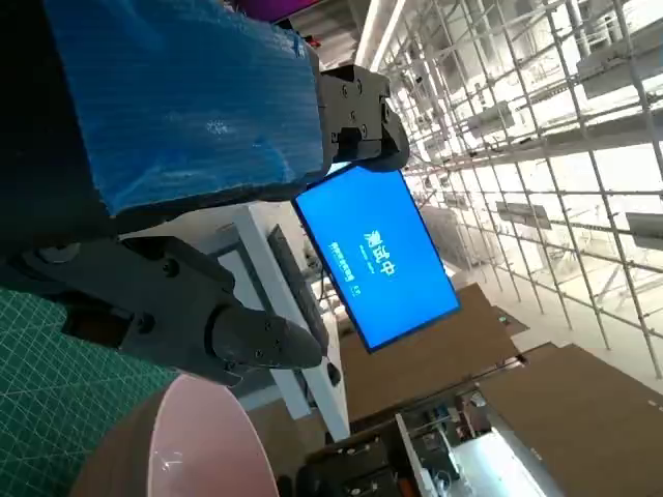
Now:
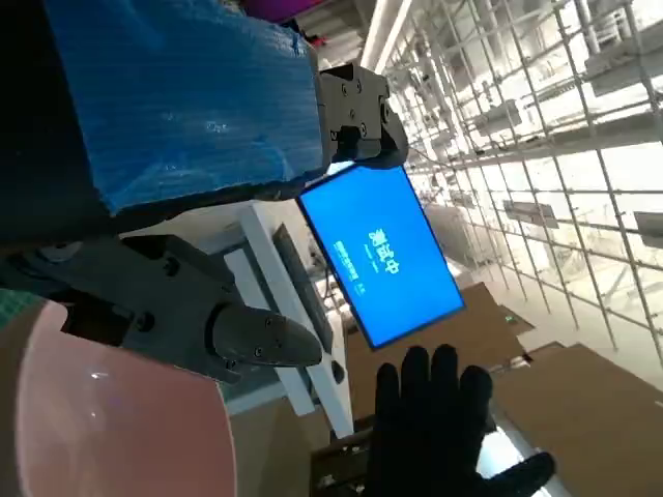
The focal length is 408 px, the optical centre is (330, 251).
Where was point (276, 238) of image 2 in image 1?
[271, 240]
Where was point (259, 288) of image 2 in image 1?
[254, 289]
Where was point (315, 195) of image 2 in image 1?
[310, 196]
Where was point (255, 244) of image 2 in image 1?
[250, 246]
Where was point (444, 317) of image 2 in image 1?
[441, 318]
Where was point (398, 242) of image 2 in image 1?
[393, 243]
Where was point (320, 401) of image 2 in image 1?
[316, 403]
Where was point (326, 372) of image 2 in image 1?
[322, 374]
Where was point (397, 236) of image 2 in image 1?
[392, 237]
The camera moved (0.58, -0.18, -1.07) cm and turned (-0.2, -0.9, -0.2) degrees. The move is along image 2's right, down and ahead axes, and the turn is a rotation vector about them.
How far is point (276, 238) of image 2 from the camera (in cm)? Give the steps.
Same point in image 1: (271, 240)
Lens distortion: small
Without the rotation = (271, 240) rotated by (0.2, 0.9, 0.2) degrees = (278, 238)
Parallax in x = 278 - 276 = 2 px, too small to triangulate
Depth: about 115.7 cm
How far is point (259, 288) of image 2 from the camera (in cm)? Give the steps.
Same point in image 1: (254, 289)
Lens distortion: small
Without the rotation = (254, 289) rotated by (0.2, 0.9, 0.2) degrees = (261, 287)
Parallax in x = 261 - 259 = 2 px, too small to triangulate
Depth: about 108.1 cm
